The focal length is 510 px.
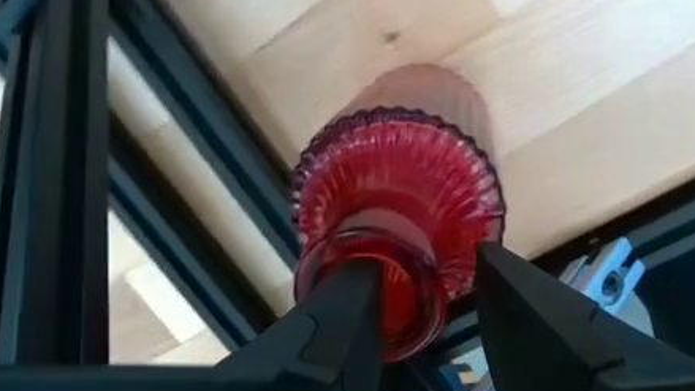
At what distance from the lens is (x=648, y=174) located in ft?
0.682

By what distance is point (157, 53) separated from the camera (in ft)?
0.705

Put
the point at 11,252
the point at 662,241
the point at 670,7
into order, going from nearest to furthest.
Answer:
the point at 11,252
the point at 670,7
the point at 662,241

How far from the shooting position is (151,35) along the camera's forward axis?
0.695 feet

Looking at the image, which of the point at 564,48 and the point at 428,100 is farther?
the point at 564,48

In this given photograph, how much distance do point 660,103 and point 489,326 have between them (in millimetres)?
155

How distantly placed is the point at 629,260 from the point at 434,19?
0.134m

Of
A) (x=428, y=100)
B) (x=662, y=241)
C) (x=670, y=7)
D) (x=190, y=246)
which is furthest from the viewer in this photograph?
(x=190, y=246)

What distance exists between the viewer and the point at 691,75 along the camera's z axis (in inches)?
7.42

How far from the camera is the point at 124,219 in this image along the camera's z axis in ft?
0.820

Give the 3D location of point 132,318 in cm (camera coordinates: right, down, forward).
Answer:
(-11.6, 6.7, 28.8)

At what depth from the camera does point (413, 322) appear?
0.327ft

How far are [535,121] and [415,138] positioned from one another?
0.106 m

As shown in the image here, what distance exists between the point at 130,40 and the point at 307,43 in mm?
72

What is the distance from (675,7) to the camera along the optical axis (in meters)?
0.181

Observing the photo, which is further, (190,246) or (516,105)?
(190,246)

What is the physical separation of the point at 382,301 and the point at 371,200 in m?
0.032

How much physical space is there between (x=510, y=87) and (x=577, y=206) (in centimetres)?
6.2

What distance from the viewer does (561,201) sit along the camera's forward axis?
22.1cm

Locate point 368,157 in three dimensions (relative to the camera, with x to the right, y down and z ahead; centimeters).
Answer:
(0.5, -0.9, 12.5)

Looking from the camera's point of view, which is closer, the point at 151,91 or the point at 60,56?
the point at 60,56

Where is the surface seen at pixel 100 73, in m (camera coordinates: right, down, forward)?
(-0.078, -0.039, 0.165)

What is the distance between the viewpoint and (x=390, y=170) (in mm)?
122
